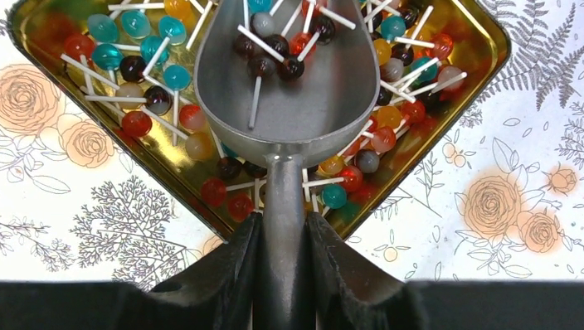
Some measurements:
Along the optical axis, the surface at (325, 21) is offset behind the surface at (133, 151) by 34 mm.
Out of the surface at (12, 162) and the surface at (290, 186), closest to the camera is the surface at (290, 186).
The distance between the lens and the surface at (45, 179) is 195 mm.
